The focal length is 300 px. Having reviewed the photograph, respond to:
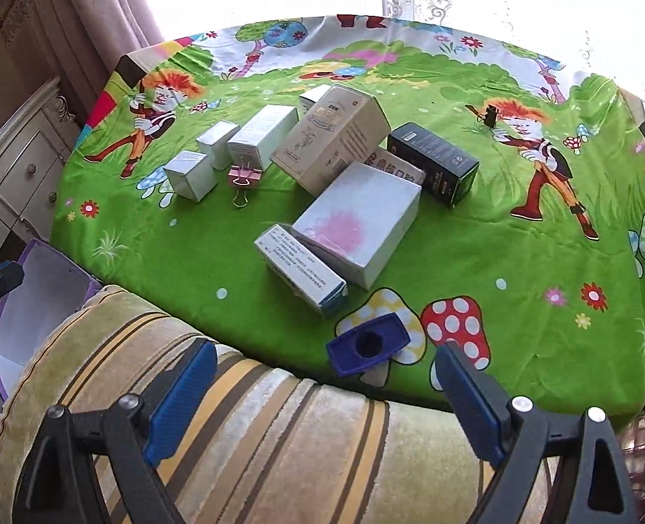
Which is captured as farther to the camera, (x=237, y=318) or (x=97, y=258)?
(x=97, y=258)

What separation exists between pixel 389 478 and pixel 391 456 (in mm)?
12

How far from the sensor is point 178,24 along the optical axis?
1.764ft

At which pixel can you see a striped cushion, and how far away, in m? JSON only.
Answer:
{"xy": [274, 464], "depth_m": 0.116}

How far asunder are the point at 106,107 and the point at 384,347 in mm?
561

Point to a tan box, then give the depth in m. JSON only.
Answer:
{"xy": [332, 140], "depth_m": 0.221}

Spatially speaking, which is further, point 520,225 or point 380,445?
point 520,225

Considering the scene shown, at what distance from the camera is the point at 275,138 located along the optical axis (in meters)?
0.301

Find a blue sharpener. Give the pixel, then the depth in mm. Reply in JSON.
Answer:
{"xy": [368, 344], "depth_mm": 179}

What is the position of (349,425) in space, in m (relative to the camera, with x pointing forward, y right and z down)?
(0.137, 0.014, 0.085)

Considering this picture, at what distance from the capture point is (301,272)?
0.199 metres

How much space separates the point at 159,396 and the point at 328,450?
89 mm

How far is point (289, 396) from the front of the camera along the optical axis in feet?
0.504

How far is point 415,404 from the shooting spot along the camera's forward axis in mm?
181

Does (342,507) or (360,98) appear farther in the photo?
(360,98)

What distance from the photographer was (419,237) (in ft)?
0.786

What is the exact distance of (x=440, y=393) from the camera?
0.176m

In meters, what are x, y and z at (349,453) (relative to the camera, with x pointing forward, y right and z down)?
(0.121, 0.013, 0.093)

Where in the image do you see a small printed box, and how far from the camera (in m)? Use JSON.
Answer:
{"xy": [298, 270], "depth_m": 0.200}

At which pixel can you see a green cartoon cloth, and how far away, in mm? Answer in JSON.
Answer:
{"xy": [491, 248], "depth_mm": 224}

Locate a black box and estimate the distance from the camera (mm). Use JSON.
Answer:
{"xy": [433, 164], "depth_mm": 233}

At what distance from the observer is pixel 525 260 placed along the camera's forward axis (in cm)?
21.3

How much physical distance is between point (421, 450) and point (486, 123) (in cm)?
37.6
